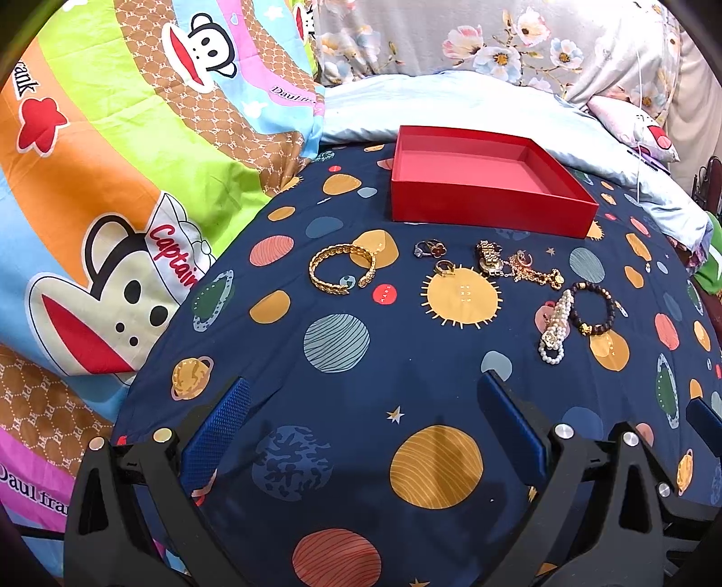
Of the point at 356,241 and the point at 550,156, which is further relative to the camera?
the point at 550,156

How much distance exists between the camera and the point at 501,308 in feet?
0.670

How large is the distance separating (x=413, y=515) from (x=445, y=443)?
4.8 centimetres

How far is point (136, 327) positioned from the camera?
199 millimetres

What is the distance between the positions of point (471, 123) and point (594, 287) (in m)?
0.424

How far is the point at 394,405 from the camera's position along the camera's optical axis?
16.2 centimetres

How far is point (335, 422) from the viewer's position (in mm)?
158

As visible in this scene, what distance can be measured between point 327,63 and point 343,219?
3.629 feet

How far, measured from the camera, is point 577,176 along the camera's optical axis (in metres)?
0.379

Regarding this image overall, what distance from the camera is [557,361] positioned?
0.538 feet

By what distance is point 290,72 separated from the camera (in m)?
0.544

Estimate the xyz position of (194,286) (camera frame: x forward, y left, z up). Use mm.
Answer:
(261, 180, 8)

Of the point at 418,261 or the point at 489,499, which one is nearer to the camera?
the point at 489,499

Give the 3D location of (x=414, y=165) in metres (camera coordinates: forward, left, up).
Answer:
(0.388, -0.081, 0.196)

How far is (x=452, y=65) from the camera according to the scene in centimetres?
84.8

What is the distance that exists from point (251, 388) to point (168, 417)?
7.7 cm

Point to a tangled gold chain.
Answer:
[533,271]

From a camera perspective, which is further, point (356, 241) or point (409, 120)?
point (409, 120)
